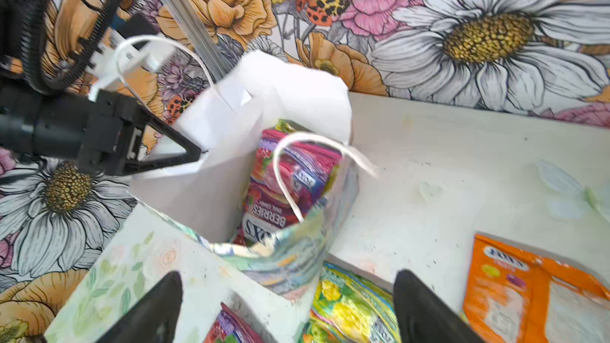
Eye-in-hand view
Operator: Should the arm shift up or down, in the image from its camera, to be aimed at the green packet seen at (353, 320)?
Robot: Down.
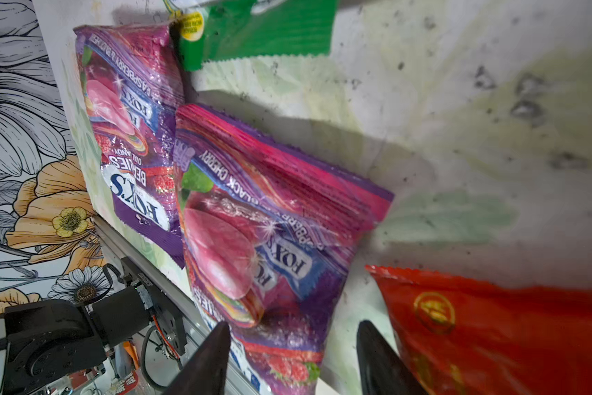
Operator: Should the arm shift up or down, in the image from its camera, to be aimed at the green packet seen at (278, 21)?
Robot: Up.
